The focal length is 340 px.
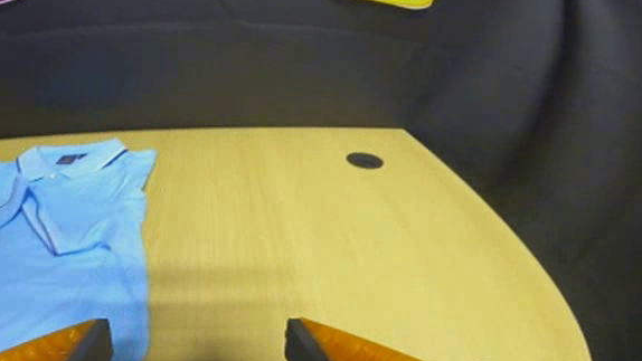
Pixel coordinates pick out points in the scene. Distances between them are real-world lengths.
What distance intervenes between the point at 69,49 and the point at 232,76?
0.742 feet

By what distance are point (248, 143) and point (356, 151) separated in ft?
0.547

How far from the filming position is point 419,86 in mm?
533

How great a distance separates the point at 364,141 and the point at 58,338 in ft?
1.722

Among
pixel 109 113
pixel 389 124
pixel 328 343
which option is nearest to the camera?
pixel 328 343

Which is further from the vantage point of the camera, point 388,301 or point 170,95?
point 170,95

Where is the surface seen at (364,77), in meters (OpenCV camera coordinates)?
(0.078, -0.176, 0.497)

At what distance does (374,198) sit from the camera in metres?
0.431

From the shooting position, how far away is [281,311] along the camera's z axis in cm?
25.7

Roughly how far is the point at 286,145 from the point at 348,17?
23.9cm

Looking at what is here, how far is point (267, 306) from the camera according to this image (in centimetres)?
25.9

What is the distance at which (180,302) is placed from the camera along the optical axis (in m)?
0.240

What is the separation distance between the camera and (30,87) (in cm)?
32.5

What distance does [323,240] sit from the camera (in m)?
0.346

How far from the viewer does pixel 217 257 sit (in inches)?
11.64

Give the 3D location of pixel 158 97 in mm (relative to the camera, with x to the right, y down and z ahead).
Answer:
(-220, -138, 427)

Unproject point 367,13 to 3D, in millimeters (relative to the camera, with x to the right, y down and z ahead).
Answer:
(89, -255, 406)

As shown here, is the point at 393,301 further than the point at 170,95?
No

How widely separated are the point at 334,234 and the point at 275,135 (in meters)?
0.232

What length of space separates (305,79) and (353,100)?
0.094 meters

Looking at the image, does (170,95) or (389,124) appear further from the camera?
(389,124)

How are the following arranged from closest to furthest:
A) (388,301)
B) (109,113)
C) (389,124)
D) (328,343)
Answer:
(328,343) → (388,301) → (109,113) → (389,124)

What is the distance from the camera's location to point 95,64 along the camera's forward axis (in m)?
0.346
